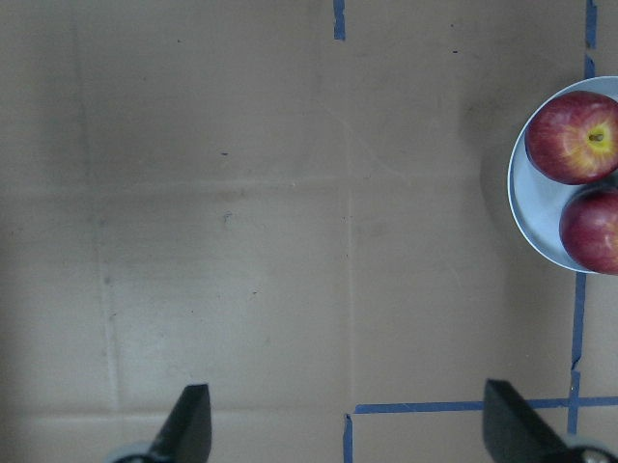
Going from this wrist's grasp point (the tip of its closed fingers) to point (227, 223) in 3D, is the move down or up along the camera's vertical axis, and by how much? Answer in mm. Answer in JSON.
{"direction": "up", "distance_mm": 67}

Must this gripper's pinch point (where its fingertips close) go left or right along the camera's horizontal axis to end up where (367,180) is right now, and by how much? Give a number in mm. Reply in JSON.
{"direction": "right", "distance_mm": 44}

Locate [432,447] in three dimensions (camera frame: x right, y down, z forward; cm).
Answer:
(13.0, 22.9, 47.7)

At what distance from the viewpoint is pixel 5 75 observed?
0.425m

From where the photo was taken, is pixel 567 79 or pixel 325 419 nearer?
pixel 567 79

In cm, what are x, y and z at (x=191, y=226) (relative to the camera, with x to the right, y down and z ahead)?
(-11.8, -0.7, 44.5)

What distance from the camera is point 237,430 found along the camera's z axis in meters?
0.474

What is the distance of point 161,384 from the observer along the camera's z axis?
46.7cm

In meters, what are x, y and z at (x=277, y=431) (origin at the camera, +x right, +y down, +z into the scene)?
(-0.035, 0.211, 0.475)

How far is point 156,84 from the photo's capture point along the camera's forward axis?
0.426m

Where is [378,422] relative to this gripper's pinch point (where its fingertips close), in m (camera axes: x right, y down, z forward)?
(0.059, 0.143, 0.313)

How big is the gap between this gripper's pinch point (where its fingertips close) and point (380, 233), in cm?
29.6

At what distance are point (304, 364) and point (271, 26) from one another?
0.334m

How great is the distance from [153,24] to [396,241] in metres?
0.311

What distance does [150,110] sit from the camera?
1.409ft

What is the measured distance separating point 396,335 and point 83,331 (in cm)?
32.1

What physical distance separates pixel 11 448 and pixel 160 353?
198 mm

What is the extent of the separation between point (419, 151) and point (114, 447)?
0.442 m

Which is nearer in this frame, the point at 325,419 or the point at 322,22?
the point at 322,22

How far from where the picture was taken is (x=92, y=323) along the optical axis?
0.458 metres

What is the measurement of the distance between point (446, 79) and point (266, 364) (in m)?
0.334

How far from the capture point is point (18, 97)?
0.428 m

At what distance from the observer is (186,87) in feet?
1.399

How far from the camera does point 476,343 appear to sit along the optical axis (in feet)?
1.512
